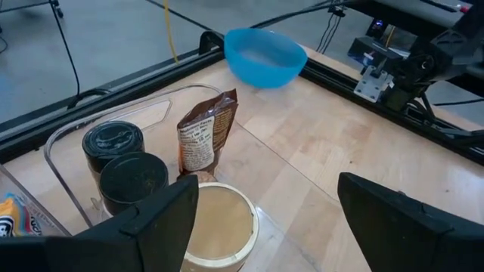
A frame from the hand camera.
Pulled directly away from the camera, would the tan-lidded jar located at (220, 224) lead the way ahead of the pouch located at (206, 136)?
No.
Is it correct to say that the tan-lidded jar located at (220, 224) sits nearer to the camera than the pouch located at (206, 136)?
Yes.
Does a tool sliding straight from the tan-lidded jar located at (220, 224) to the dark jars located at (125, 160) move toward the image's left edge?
Yes.
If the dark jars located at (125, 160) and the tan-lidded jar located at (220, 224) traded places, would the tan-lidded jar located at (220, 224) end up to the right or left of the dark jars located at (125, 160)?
Left.
